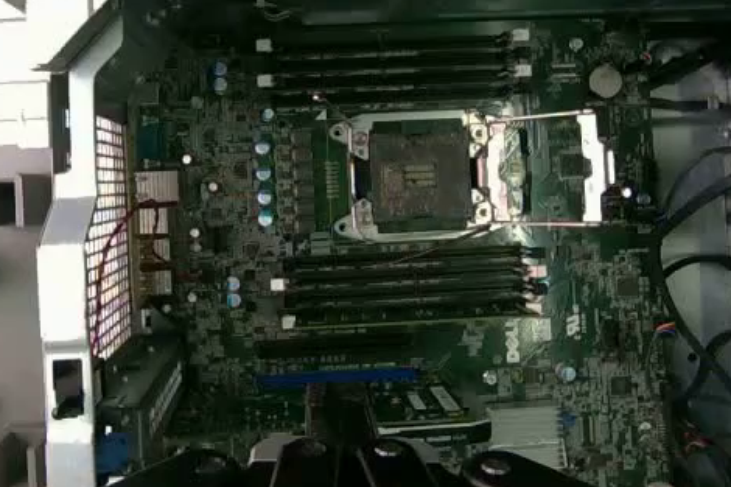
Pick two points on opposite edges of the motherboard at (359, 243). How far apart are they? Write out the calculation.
True size: about 29.9 cm
Edge pixels: (132, 228), (641, 262)
Size in pixels = sqrt((641 - 132)^2 + (262 - 228)^2) = 510 px
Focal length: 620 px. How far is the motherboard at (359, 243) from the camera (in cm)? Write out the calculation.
Distance from the camera = focal length * true size / size in pixels = 620 * 29.9 / 510 = 36.3 cm
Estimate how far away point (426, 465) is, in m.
0.11
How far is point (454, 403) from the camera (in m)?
0.31
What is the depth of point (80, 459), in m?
0.21
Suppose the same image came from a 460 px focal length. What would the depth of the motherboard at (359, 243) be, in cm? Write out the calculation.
Distance from the camera = focal length * true size / size in pixels = 460 * 29.9 / 510 = 27.0 cm
